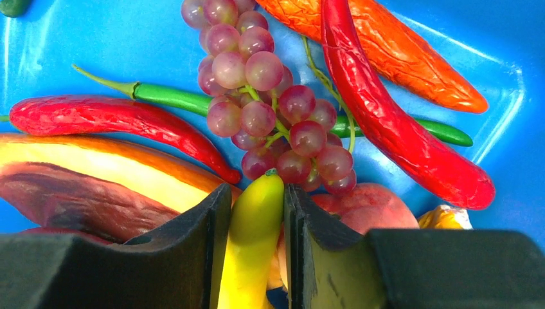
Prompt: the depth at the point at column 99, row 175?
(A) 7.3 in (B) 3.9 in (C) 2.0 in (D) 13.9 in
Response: A

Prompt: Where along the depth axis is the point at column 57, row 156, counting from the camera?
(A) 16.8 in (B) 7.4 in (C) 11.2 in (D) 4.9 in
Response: B

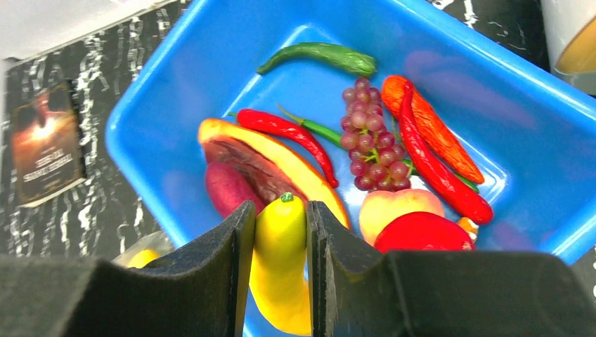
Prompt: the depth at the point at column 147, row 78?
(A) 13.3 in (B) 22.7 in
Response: A

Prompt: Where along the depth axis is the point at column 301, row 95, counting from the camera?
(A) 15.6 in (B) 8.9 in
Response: A

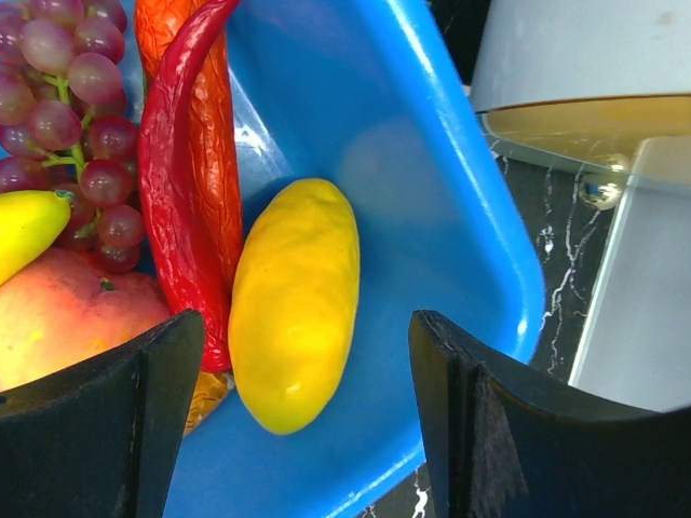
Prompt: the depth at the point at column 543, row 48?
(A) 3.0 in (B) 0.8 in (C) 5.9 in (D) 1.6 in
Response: C

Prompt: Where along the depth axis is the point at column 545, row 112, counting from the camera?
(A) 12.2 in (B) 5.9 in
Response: B

